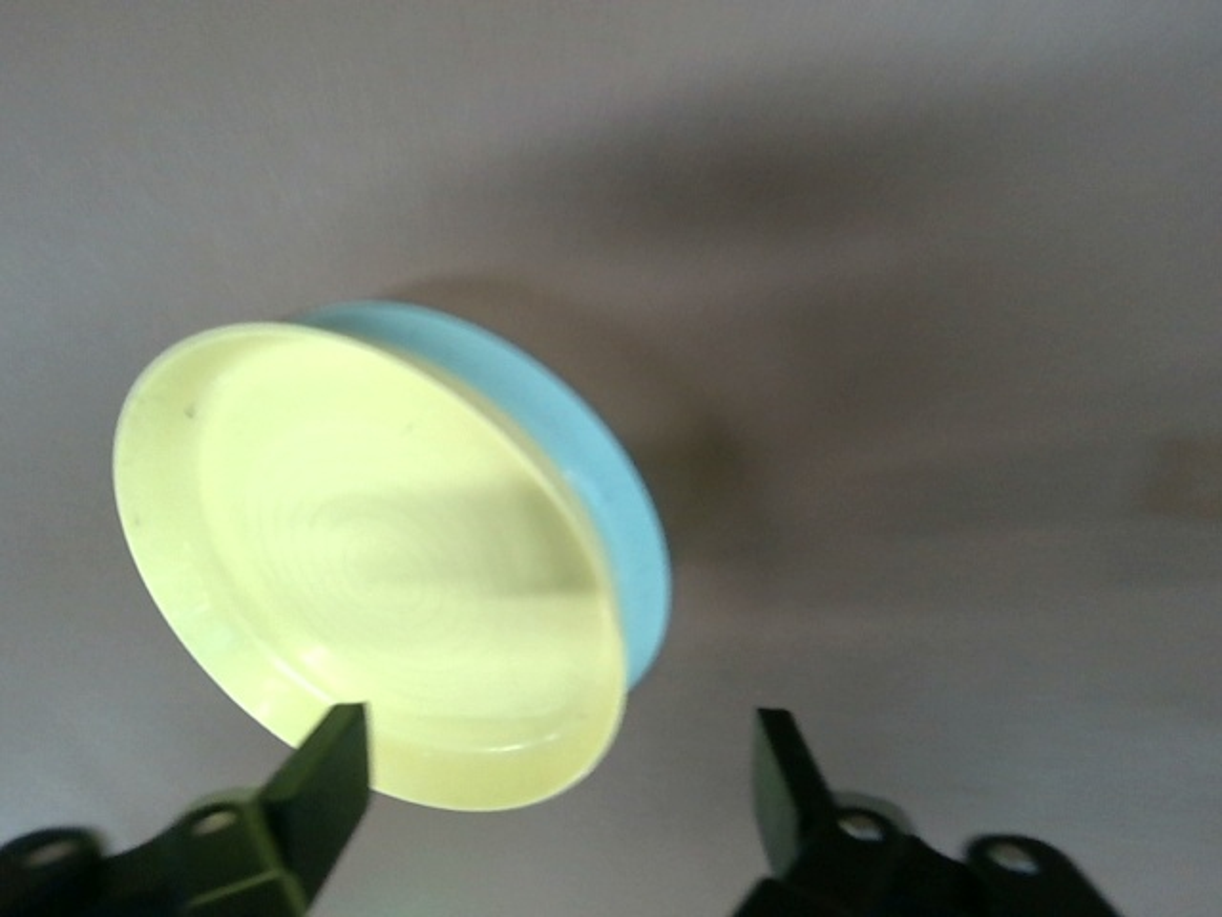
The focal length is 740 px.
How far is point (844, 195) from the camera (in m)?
0.178
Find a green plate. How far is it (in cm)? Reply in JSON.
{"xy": [602, 469], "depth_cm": 20.5}
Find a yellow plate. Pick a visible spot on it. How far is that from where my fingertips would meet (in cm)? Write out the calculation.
Where the fingertips would meet: at (567, 730), depth ≈ 16.4 cm
Yellow plate: at (363, 553), depth ≈ 24.6 cm
Ahead = object depth − fingertip depth = 24.6 − 16.4 = 8.2 cm
Right of the fingertips ≈ -7.3 cm
Down from the fingertips ≈ -2.9 cm
Total distance = √(ahead² + right² + down²) = √(8.2² + (-7.3)² + (-2.9)²) = 11.4 cm
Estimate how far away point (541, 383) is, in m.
0.198
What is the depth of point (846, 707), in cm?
24.8
